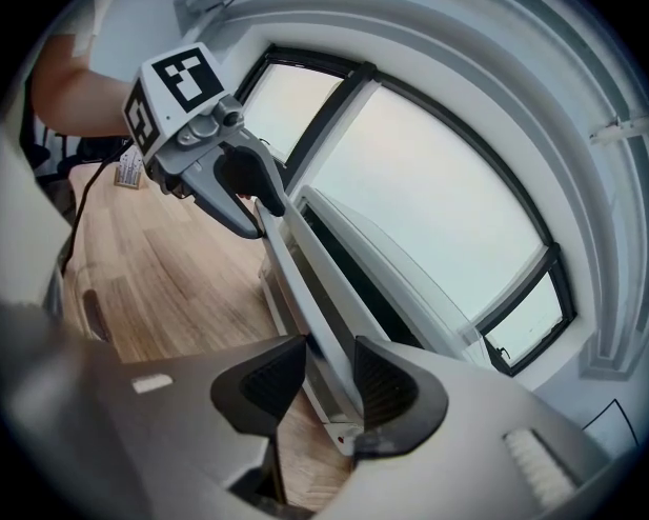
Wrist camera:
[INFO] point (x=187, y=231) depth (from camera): 368 millimeters.
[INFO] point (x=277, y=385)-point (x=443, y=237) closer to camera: Point (x=277, y=385).
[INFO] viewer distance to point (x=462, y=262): 830 millimeters.
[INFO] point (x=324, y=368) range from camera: 95 millimeters.
